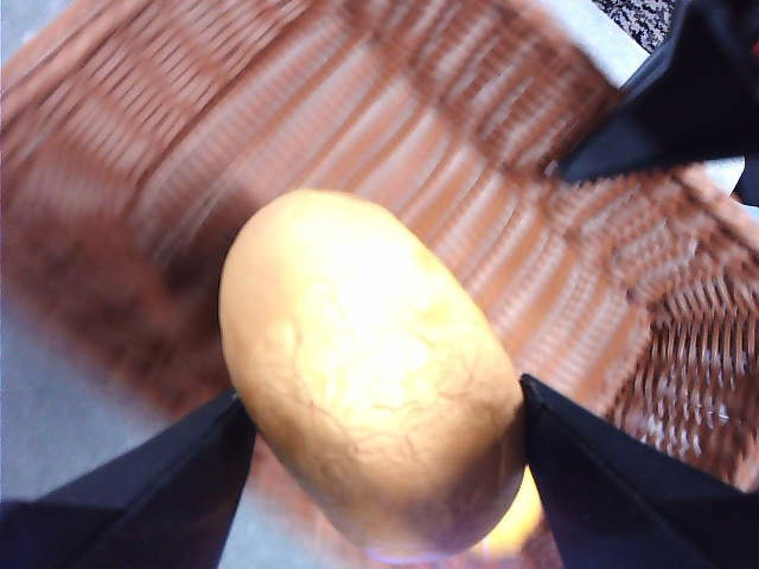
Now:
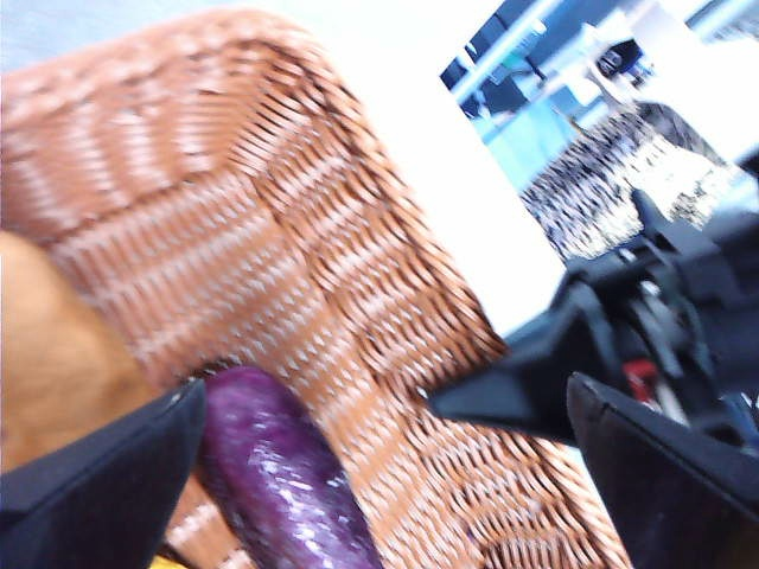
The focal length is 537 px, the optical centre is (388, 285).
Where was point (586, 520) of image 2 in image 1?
on the gripper
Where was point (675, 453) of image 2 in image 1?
on the gripper
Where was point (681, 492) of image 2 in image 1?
on the gripper
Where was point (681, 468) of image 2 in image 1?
on the gripper
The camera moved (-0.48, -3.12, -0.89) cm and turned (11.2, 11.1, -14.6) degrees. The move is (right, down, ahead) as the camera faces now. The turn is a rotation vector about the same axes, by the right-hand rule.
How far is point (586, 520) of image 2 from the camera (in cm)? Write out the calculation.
Match in image 1: it moves with the camera, so can't triangulate
Estimated depth ≈ 5.5 cm
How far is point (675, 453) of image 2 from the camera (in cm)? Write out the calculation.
Match in image 1: it moves with the camera, so can't triangulate
Estimated depth ≈ 8.0 cm
